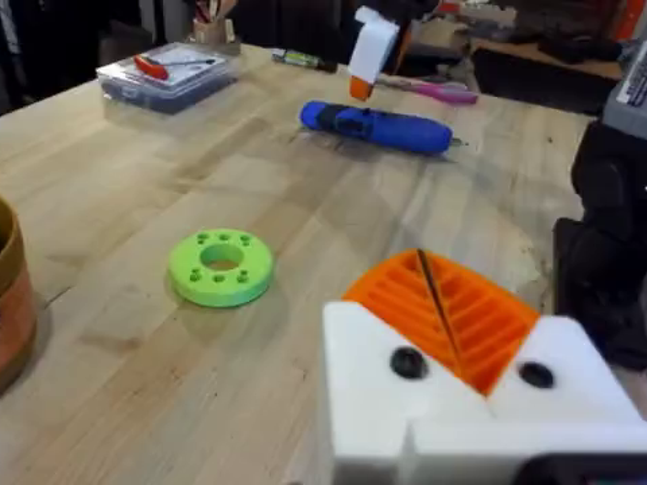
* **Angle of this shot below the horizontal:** 36°
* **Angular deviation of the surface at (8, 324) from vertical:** 6°
